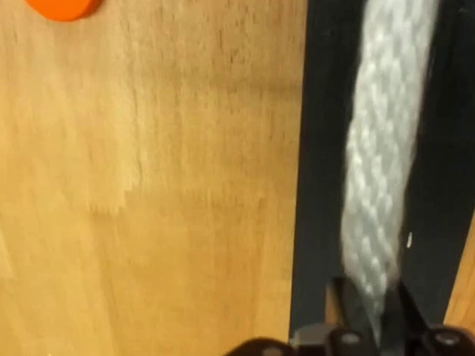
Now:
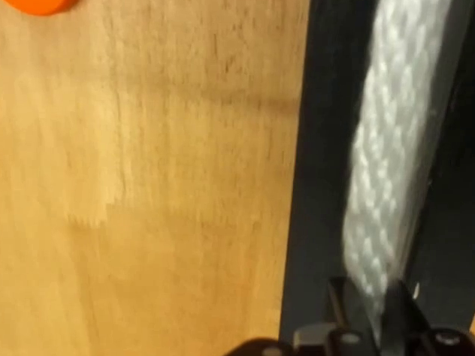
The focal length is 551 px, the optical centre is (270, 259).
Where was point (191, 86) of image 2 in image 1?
[200, 78]
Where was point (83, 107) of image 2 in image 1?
[103, 102]
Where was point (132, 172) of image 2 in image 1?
[148, 160]
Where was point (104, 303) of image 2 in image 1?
[124, 287]
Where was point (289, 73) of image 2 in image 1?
[286, 62]
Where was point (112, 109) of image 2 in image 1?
[129, 103]
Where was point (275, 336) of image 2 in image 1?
[283, 306]
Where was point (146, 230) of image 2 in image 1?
[161, 213]
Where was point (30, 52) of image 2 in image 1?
[55, 55]
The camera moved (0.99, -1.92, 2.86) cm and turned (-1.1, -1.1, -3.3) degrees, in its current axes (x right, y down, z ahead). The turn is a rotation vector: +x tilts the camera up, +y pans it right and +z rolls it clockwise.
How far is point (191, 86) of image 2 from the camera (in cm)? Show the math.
In image 1: (200, 78)
Lens distortion: small
With the camera's turn undone = (200, 78) rotated by (1.1, 1.1, 3.3) degrees = (221, 63)
Parallax in x = 221 - 191 = 30 px
Pixels from centre = 221 - 270 = -49 px
Depth = (focal length · move right - pixels from centre · move ahead) / parallax = (551 · 0.99 - (-49) · 2.86) / 30 = (545.49 - (-140.14)) / 30 = 685.63 / 30 = 22.9 cm
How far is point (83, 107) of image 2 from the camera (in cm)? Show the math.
In image 1: (103, 102)
Lens distortion: small
With the camera's turn undone = (103, 102) rotated by (1.1, 1.1, 3.3) degrees = (123, 82)
Parallax in x = 123 - 83 = 40 px
Pixels from centre = 123 - 270 = -147 px
Depth = (focal length · move right - pixels from centre · move ahead) / parallax = (551 · 0.99 - (-147) · 2.86) / 40 = (545.49 - (-420.42)) / 40 = 965.91 / 40 = 24.1 cm
